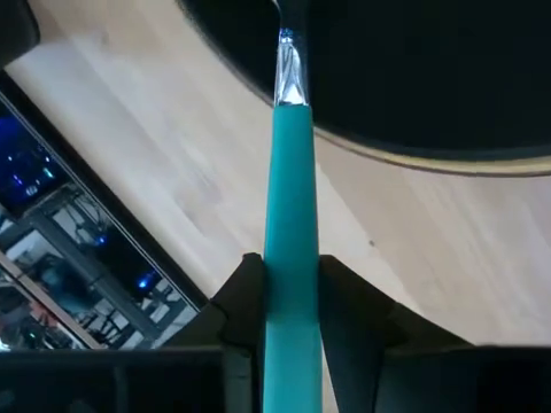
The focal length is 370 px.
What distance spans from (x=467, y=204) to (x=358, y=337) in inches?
6.08

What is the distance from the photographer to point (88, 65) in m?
0.31

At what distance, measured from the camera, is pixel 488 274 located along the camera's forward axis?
0.21 m

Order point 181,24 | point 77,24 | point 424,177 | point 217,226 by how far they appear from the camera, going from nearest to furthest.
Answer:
1. point 424,177
2. point 181,24
3. point 77,24
4. point 217,226

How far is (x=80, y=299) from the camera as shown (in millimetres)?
2454

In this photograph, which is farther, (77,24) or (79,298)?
(79,298)

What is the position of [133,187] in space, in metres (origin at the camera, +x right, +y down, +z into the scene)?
(-0.159, -0.021, 0.408)

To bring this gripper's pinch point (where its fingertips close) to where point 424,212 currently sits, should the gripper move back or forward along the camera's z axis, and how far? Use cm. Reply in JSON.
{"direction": "forward", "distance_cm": 10.3}

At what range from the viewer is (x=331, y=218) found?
25.9 cm

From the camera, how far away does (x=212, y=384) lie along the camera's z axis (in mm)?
35

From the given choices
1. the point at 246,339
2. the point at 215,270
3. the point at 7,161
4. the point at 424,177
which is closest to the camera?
the point at 246,339

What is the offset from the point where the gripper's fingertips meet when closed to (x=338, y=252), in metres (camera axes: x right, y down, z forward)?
(0.041, 0.015, 0.169)

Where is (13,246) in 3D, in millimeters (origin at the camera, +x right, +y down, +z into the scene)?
(-1651, 249, 2242)

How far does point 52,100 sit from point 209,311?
0.41 meters

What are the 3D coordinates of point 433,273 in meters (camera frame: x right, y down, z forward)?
(0.099, 0.042, 0.237)

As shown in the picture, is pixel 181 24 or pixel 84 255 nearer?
pixel 181 24

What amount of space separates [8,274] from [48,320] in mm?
435

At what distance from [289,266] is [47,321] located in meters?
2.83

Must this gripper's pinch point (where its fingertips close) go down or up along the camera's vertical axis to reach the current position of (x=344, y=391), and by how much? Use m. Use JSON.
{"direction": "down", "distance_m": 0.018}

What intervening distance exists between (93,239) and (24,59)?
2352 mm

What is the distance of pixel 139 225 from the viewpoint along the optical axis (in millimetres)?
461

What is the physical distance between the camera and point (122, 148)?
1.193 feet

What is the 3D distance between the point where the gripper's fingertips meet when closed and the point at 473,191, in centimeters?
12.4

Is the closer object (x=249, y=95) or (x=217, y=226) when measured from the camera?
(x=249, y=95)

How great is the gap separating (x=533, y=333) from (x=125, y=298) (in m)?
2.53

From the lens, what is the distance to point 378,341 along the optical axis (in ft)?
0.20

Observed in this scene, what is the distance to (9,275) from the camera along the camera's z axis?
2.12m
